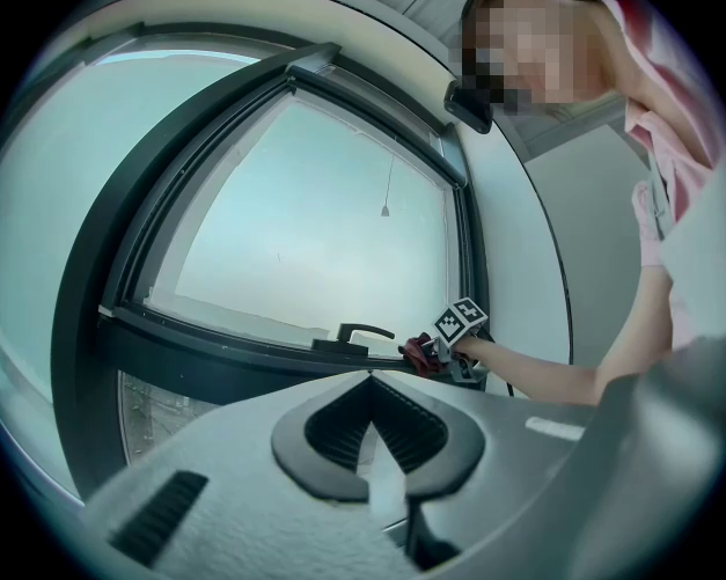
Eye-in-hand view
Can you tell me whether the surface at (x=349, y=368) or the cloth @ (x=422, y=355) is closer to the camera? surface at (x=349, y=368)
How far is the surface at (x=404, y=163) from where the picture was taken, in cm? 61.0
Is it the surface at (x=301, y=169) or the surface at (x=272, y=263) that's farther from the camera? surface at (x=301, y=169)
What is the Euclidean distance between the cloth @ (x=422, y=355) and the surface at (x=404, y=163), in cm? 70.6
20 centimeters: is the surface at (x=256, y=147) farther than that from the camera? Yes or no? Yes.
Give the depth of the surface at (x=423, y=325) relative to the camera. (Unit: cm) 50.7
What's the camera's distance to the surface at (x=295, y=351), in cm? 26.9
